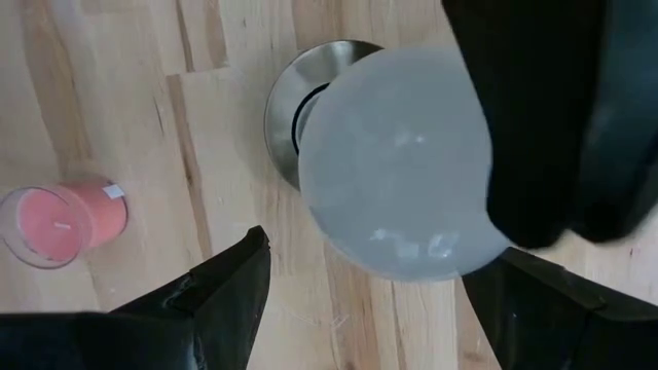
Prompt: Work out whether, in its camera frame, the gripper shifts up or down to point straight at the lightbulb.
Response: Up, in the image.

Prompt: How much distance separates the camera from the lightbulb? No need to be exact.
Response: The depth is 3 inches.

